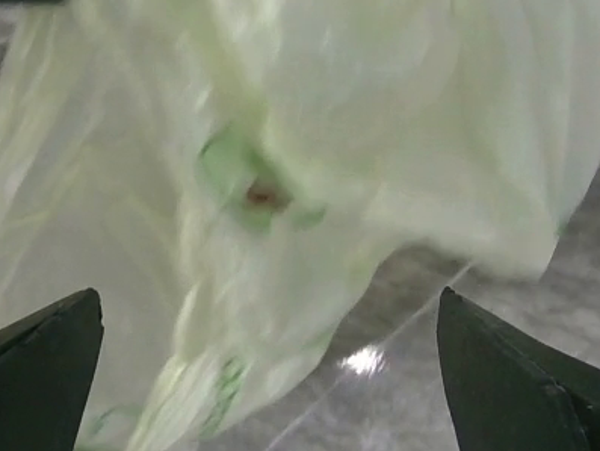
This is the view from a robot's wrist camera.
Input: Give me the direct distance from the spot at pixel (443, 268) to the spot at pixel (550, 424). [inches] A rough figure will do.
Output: 10
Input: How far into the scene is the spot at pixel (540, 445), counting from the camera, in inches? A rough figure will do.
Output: 4
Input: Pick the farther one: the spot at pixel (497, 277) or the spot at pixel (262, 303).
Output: spot at pixel (497, 277)
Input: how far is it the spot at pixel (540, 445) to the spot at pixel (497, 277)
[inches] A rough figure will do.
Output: 10
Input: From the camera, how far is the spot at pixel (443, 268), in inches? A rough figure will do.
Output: 13
